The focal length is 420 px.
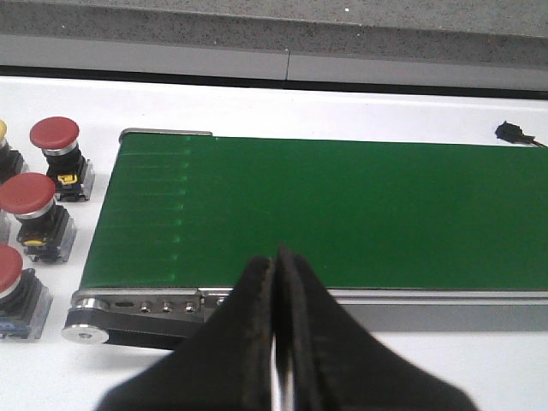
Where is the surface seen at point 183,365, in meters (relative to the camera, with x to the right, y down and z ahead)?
(-0.014, 0.027, 0.063)

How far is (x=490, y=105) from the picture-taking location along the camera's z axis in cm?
56.0

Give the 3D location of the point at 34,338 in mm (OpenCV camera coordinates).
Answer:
(-178, 113, 313)

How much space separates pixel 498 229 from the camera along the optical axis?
0.331 m

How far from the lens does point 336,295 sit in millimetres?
289

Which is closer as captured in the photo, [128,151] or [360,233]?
[360,233]

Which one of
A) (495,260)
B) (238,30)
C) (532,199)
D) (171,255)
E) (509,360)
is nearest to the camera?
(171,255)

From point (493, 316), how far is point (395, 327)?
3.34 inches

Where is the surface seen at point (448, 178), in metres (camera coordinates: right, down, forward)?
(0.150, -0.007, 0.364)

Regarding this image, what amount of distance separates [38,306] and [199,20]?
32.7 cm

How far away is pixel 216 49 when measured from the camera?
1.647 ft

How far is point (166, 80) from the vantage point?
534mm

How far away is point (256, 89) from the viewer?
0.540m

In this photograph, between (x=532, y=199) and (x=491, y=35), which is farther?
(x=491, y=35)

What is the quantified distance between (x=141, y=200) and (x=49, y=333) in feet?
0.396

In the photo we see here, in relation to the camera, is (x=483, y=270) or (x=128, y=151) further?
(x=128, y=151)

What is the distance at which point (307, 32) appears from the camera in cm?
48.5

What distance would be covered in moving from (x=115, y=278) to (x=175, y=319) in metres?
0.048

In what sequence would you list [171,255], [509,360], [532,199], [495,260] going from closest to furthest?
[171,255]
[495,260]
[509,360]
[532,199]

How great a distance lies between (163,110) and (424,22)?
0.322 metres

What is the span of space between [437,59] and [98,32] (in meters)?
0.402

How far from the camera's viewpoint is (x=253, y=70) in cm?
53.0

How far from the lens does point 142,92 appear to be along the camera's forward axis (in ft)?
1.684
